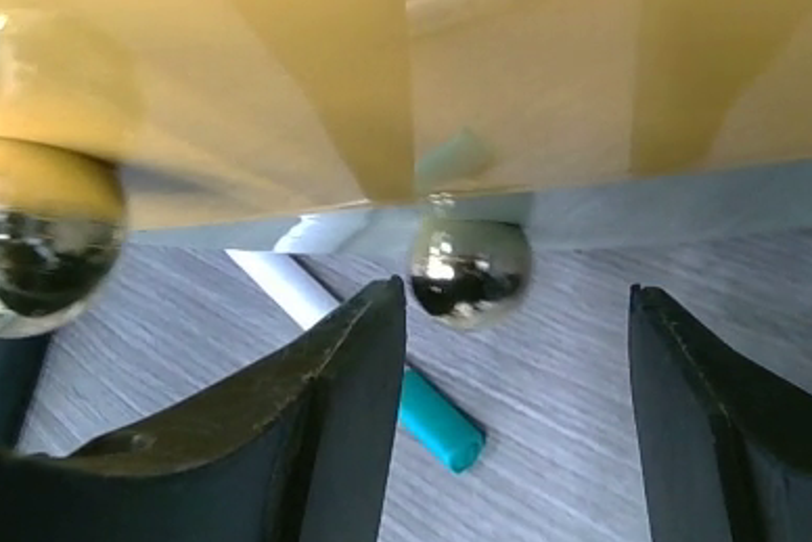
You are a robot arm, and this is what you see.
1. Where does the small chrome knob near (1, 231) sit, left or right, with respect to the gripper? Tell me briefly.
From what I can see, left.
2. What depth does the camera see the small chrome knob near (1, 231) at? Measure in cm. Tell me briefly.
It's roughly 9.5 cm from the lens.
